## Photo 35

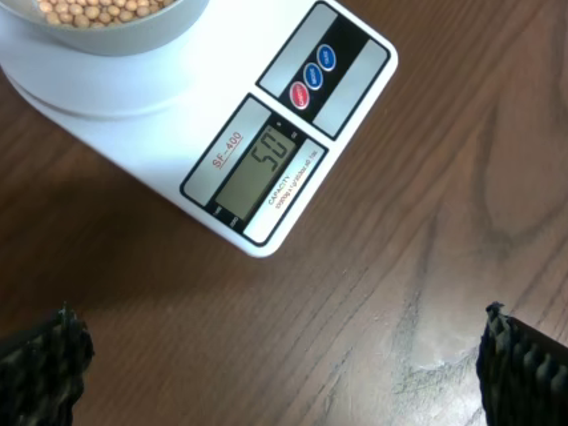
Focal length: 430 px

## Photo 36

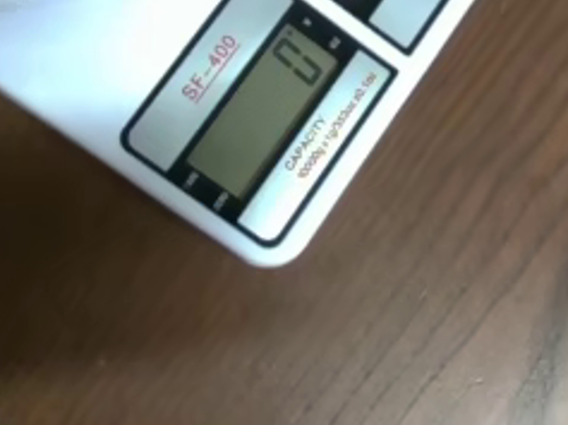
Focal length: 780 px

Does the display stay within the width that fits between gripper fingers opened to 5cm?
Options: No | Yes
Yes
